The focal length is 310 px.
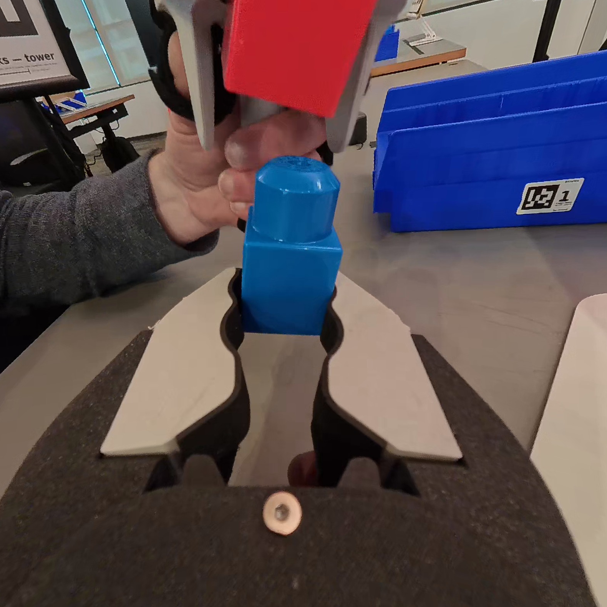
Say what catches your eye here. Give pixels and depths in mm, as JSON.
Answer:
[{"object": "worktop", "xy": [470, 282], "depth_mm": 267}, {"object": "blue plastic bin", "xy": [510, 154], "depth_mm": 264}, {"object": "red block", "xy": [304, 16], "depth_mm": 72}, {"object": "blue block", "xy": [291, 274], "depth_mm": 103}]

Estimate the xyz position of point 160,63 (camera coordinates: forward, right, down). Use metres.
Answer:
(0.122, -0.060, -0.100)

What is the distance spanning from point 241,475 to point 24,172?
6.753ft

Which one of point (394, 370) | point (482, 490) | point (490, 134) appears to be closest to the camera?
point (482, 490)

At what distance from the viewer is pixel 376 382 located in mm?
79

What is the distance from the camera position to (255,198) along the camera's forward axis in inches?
3.81

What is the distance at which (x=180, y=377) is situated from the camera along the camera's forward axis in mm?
75

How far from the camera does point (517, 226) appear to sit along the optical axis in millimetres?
314

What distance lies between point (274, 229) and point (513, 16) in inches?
209.12

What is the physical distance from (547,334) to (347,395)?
0.208 metres

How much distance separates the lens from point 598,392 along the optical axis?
0.598ft

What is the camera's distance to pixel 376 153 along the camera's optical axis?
39.6 cm

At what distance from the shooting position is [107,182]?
23.5 centimetres

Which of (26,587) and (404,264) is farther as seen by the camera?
(404,264)

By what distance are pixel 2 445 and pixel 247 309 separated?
23.3cm

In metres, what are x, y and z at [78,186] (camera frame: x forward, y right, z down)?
(0.250, -0.195, -0.101)

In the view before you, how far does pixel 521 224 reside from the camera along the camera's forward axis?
31.1 centimetres

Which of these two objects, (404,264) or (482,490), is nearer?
(482,490)
